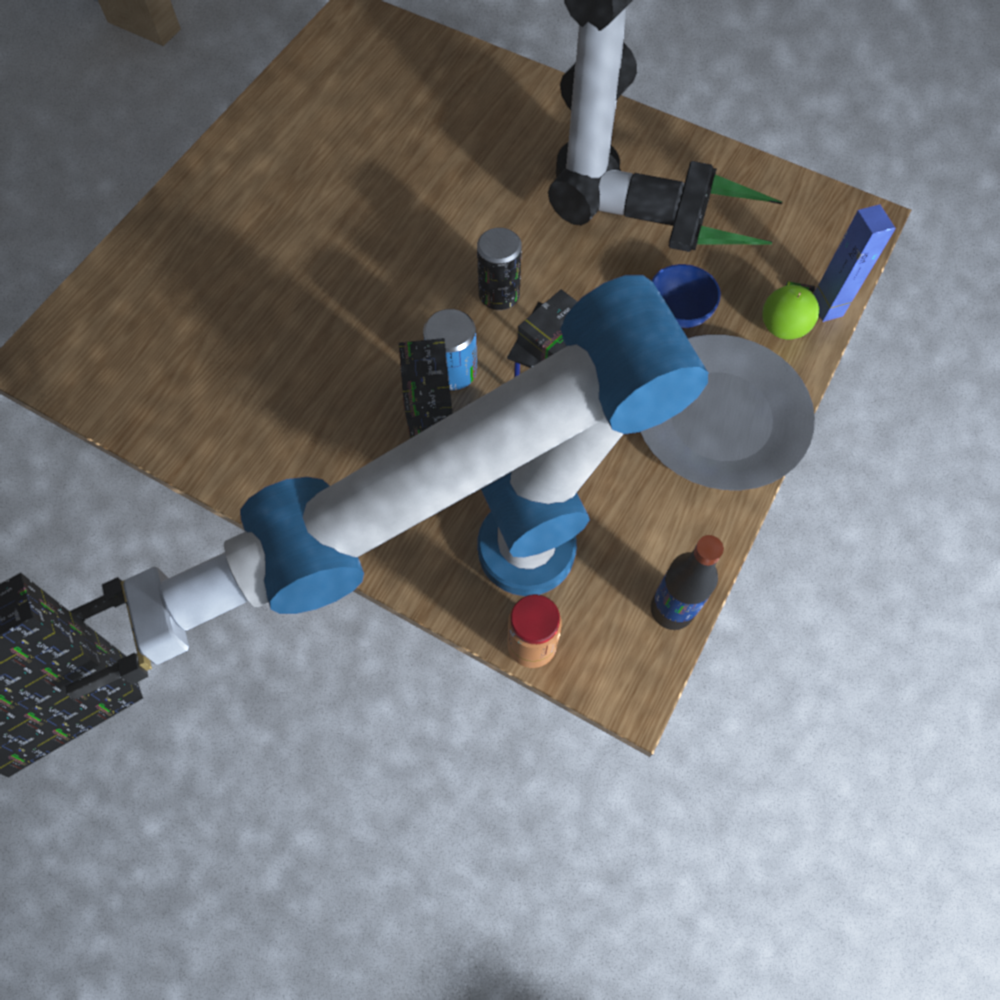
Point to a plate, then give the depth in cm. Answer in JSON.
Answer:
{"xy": [738, 419], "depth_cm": 129.5}

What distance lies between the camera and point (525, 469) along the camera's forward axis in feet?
3.19

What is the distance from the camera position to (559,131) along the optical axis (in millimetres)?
1536

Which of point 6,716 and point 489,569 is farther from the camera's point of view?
point 489,569

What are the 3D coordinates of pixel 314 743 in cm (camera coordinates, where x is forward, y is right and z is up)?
(177.3, -37.7, -49.5)

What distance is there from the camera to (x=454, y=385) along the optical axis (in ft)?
4.28

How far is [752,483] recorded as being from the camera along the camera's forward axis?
4.050ft

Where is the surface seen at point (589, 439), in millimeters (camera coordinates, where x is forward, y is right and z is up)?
(890, 91, 62)

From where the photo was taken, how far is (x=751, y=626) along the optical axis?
187.4cm

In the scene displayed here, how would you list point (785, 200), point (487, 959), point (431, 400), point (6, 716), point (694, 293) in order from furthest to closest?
point (487, 959), point (785, 200), point (694, 293), point (431, 400), point (6, 716)

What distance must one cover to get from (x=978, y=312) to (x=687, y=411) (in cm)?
134.5

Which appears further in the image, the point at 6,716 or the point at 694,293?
the point at 694,293

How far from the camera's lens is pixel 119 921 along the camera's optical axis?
5.379 feet

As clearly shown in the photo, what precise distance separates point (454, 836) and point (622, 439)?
0.89 m

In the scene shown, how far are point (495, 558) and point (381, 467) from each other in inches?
13.08

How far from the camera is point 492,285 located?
1321 mm

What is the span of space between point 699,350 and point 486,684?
0.85m

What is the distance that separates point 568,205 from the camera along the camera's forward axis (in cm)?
136.2
